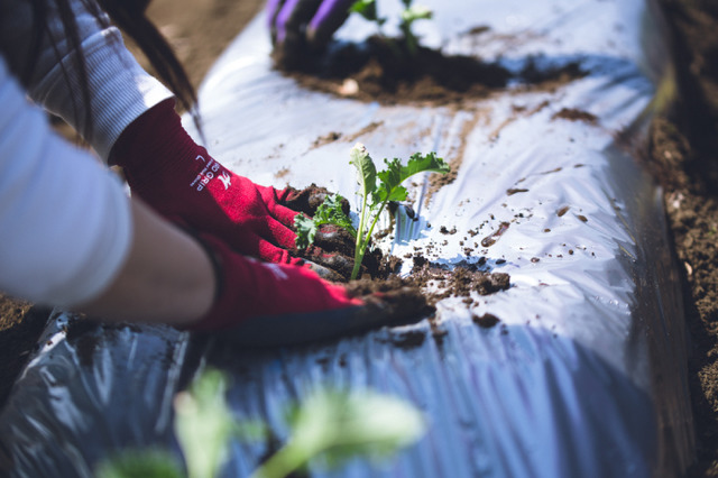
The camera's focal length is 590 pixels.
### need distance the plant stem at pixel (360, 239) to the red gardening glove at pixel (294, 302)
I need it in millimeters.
116 mm

